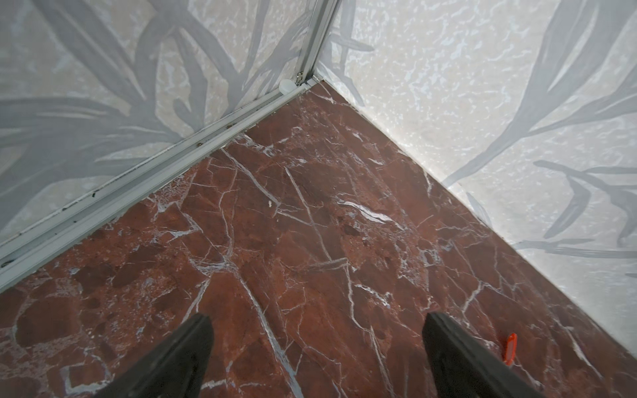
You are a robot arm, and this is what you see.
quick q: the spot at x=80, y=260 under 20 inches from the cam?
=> yes
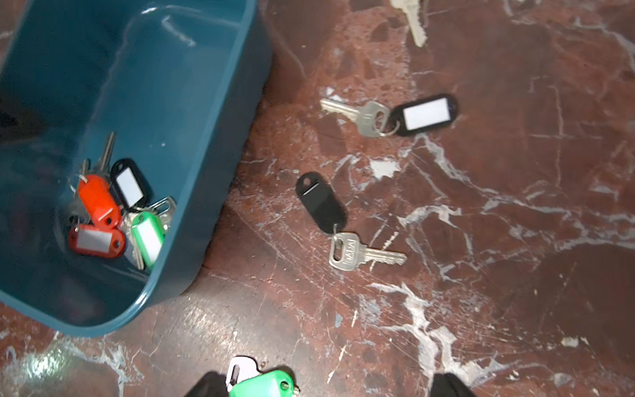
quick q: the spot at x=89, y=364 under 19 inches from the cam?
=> yes
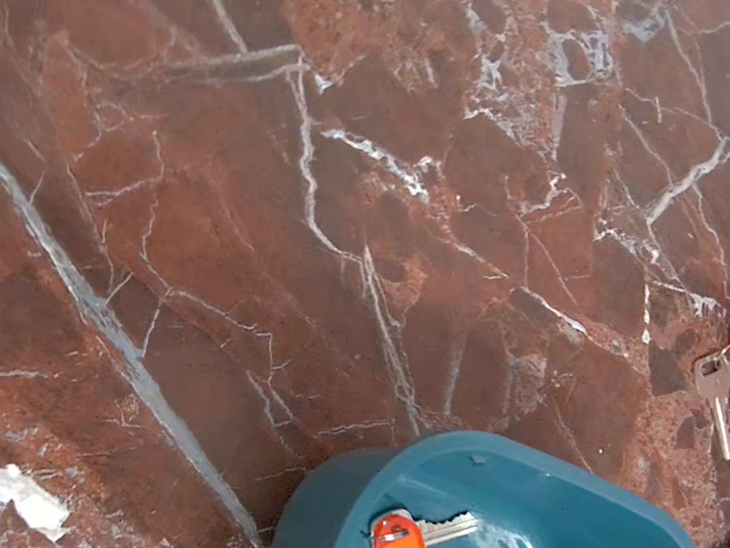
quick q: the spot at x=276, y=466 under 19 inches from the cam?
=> yes
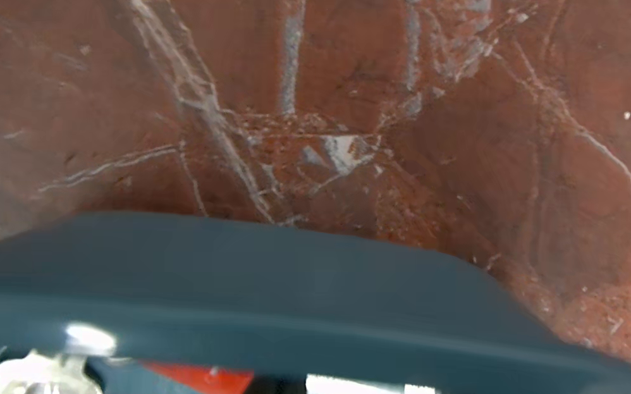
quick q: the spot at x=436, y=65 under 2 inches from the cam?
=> no
